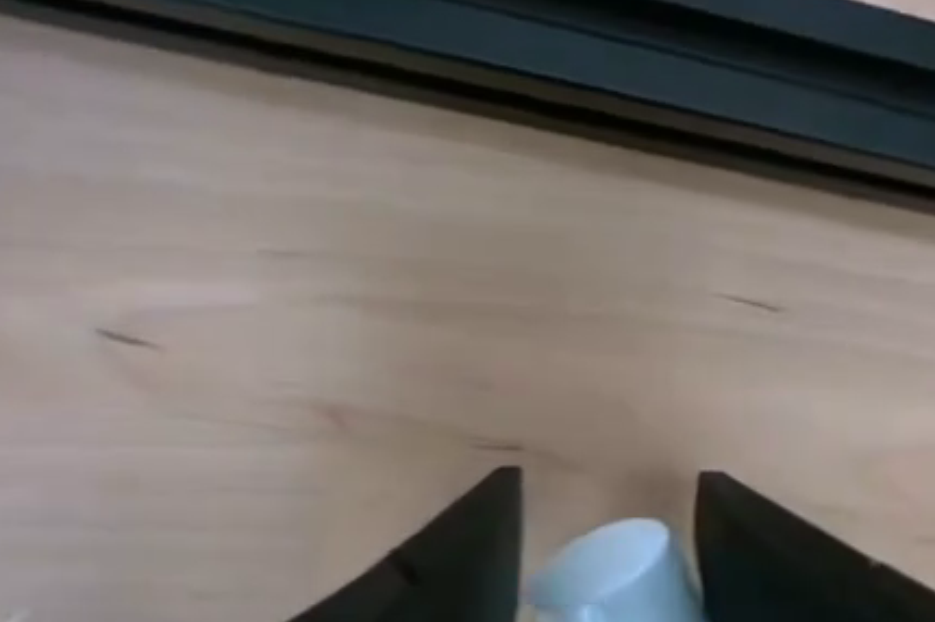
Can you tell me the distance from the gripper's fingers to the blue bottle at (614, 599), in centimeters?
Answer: 1.8
